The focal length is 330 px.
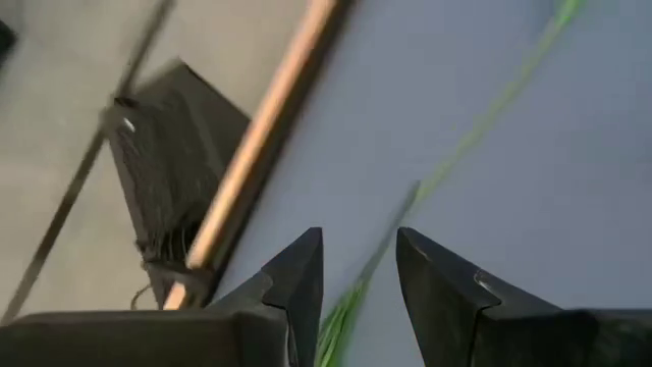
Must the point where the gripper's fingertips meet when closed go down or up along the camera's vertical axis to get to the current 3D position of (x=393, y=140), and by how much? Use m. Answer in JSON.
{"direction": "up", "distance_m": 0.064}

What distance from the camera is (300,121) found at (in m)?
0.348

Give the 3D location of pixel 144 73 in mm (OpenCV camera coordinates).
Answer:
(-860, -523, 1518)

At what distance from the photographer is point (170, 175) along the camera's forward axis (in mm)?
696

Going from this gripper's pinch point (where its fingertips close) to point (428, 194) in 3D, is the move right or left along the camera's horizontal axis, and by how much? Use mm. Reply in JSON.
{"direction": "right", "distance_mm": 80}

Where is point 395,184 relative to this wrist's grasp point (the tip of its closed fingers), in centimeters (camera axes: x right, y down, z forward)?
(5.2, -2.2, 20.2)

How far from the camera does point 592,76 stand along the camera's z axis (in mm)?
285

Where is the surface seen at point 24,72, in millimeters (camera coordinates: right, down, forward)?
(-1613, -603, 1732)

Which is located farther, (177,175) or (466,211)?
(177,175)

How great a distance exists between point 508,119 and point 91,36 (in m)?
2.063

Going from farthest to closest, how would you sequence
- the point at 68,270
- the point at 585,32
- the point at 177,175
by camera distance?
the point at 68,270 > the point at 177,175 > the point at 585,32

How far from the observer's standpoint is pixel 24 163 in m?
1.606

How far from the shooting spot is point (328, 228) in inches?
12.58

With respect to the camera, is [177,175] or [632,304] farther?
[177,175]

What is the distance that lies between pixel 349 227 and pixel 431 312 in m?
0.237

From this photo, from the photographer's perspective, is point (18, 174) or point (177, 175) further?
point (18, 174)

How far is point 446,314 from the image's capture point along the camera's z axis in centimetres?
7.0

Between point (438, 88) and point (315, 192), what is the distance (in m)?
0.157

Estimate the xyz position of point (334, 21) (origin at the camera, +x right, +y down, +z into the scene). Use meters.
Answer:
(0.005, -0.174, 0.347)

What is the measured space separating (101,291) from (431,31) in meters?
1.654

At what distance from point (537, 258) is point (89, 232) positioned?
176.3 cm

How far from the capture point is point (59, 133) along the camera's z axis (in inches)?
62.49

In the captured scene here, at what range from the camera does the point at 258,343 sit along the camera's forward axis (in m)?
0.043

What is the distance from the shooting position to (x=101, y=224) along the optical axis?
148.2cm

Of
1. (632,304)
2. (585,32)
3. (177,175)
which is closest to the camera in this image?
(632,304)

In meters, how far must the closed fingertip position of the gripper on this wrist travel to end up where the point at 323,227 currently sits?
0.213

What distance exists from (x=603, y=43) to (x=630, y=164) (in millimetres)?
111
